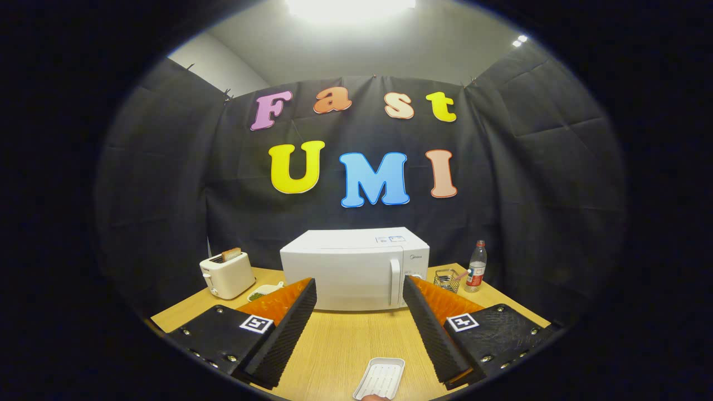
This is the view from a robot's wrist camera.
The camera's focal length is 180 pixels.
Which has the lower depth value, pixel <352, 187> or the desk at <340, 339>?
Answer:
the desk at <340, 339>
Which is nearest the camera out of pixel <276, 86> and pixel <487, 107>?
Answer:
pixel <487, 107>
i need the depth for pixel <464, 117>
[cm]
Answer:
approximately 84.9 cm
